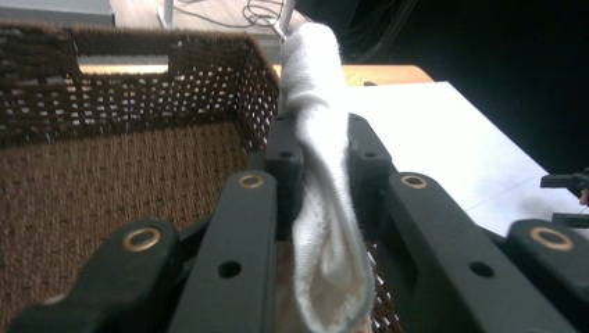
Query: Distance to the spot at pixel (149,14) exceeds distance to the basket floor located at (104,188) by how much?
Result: About 148 cm.
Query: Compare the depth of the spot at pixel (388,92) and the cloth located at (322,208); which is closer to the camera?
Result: Looks like the cloth located at (322,208).
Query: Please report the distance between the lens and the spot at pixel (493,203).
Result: About 50 cm from the camera.
